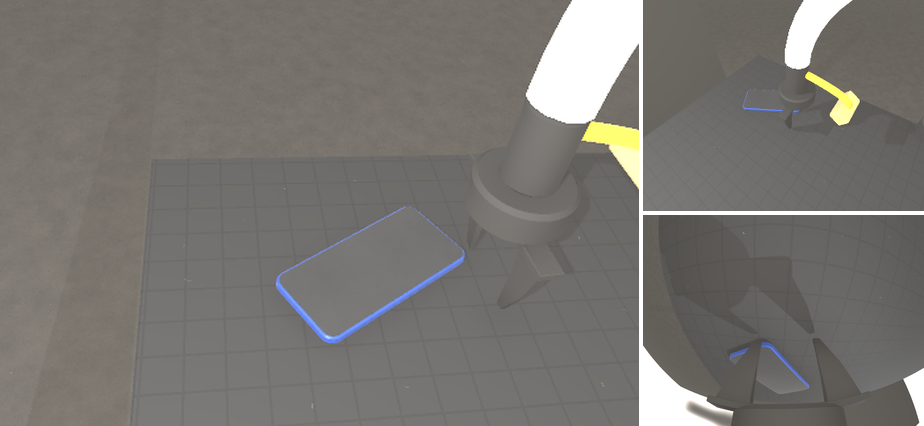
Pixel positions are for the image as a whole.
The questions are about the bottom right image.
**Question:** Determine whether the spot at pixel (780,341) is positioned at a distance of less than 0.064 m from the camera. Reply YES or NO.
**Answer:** NO.

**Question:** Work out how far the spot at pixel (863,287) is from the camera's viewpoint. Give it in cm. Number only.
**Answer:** 10.1

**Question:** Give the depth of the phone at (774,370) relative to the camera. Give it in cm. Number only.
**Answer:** 17.2

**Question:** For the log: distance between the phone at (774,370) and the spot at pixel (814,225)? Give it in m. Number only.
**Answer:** 0.187

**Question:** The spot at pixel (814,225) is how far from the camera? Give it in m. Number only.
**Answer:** 0.072

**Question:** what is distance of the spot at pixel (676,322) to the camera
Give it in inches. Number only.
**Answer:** 47.1

